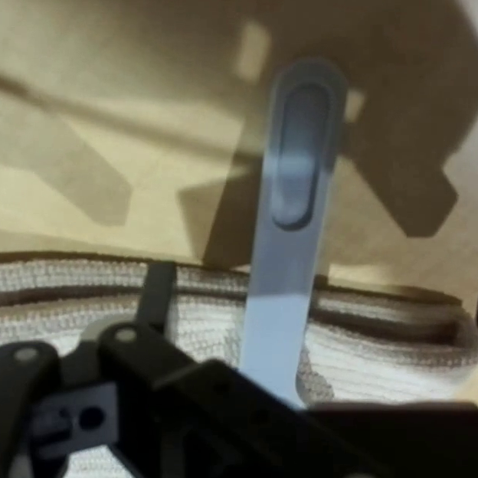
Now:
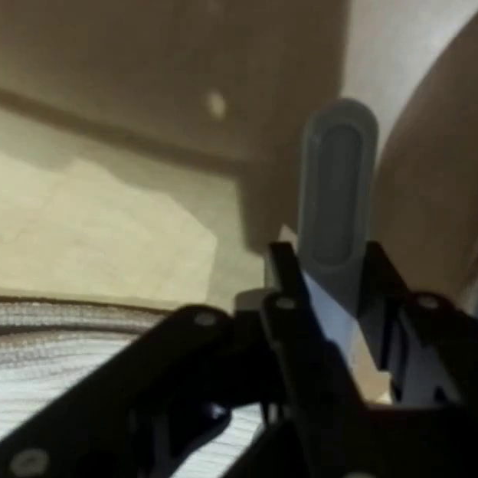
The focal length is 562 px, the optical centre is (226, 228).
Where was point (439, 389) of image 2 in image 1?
on the gripper
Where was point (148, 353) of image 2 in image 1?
on the gripper
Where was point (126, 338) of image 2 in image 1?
[239, 305]
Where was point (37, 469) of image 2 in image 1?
on the gripper
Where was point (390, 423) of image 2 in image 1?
on the gripper
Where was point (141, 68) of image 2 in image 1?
out of view
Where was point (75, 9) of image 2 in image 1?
out of view
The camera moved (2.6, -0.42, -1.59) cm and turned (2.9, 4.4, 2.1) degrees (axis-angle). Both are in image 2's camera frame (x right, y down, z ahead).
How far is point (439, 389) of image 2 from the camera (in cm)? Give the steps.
Match in image 1: it moves with the camera, so can't triangulate
Depth ≈ 10.2 cm
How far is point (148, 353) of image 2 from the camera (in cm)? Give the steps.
Match in image 1: it moves with the camera, so can't triangulate
Depth ≈ 10.8 cm
